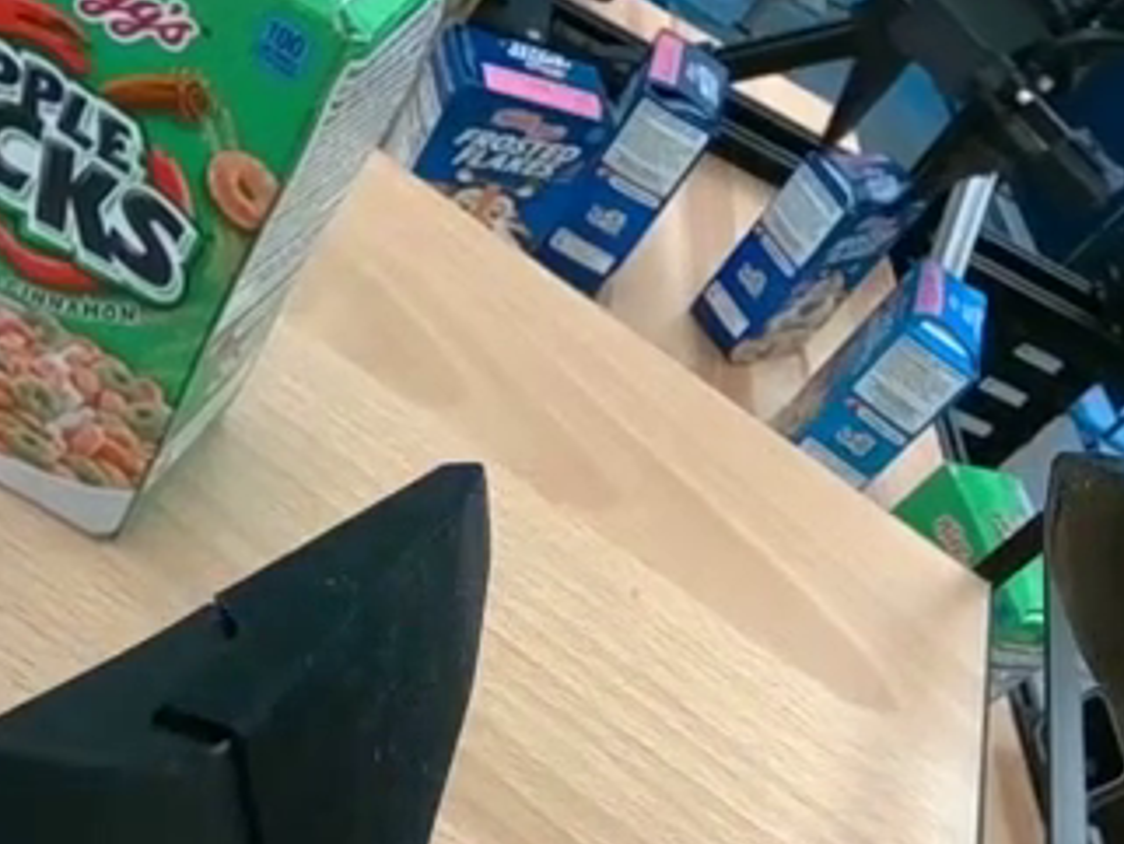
If the blue cereal carton seen at x=670, y=99 were picked up and set down at the green cereal carton seen at x=127, y=1, it would have traveled across the image to the left.
The blue box seen at x=842, y=211 lies, in relation to the blue cereal carton seen at x=670, y=99, on the right side of it in the image.
the blue box seen at x=842, y=211 is the destination; in depth from the camera, the green cereal carton seen at x=127, y=1 goes farther
Compared with the blue cereal carton seen at x=670, y=99, the green cereal carton seen at x=127, y=1 is, in distance from the camera, closer.
